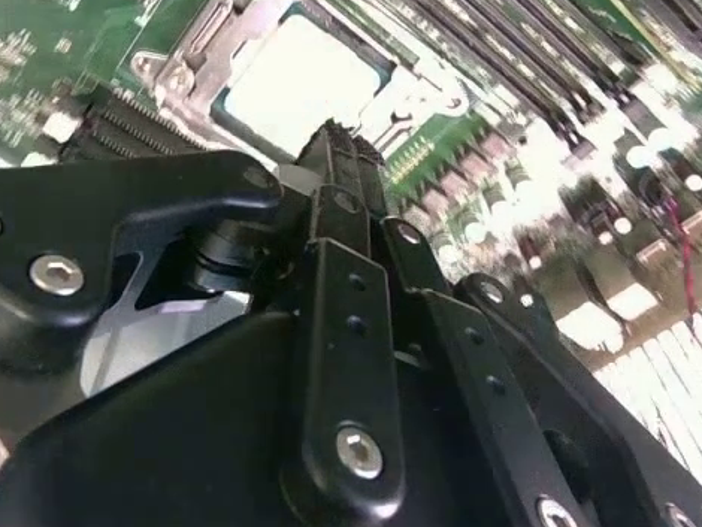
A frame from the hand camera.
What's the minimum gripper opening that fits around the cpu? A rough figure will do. 4 cm
